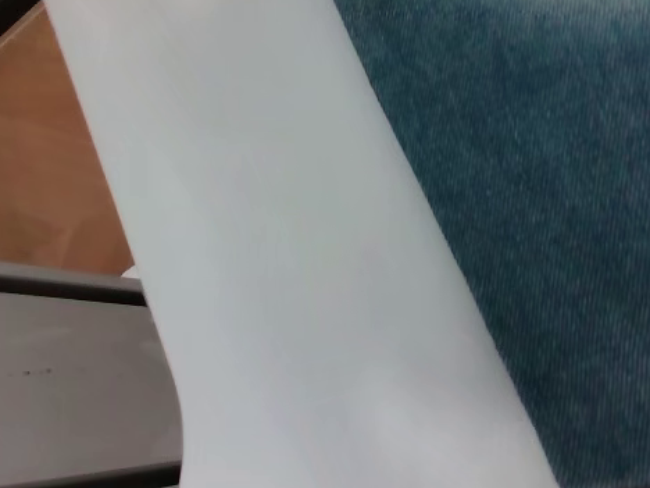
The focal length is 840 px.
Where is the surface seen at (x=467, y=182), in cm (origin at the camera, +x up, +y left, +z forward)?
(1.7, -3.8, 22.8)

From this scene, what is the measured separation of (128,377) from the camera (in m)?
0.612

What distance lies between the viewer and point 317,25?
0.253 meters

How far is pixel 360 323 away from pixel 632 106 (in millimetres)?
90

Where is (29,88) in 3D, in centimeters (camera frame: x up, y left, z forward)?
(25.2, 47.8, 135.3)

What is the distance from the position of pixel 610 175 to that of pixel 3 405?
0.405 metres

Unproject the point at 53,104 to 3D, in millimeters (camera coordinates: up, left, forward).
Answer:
(220, 430, 1322)

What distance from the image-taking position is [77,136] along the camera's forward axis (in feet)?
4.224

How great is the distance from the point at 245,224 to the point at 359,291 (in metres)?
0.044

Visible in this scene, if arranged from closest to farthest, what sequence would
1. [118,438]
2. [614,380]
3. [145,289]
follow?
1. [614,380]
2. [145,289]
3. [118,438]

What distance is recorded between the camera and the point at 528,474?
0.210 meters

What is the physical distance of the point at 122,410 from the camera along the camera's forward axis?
0.586 m

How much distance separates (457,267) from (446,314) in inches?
0.51

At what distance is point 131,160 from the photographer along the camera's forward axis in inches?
10.98

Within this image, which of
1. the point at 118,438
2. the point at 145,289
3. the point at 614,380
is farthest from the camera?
the point at 118,438

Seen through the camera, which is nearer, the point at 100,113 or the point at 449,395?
the point at 449,395

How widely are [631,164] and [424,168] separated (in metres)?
0.053

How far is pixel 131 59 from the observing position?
0.285 meters

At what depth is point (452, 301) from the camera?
224mm

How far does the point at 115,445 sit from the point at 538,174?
42.0cm

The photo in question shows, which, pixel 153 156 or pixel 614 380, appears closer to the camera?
pixel 614 380

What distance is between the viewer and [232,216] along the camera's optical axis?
0.258 metres

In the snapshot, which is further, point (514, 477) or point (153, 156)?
point (153, 156)
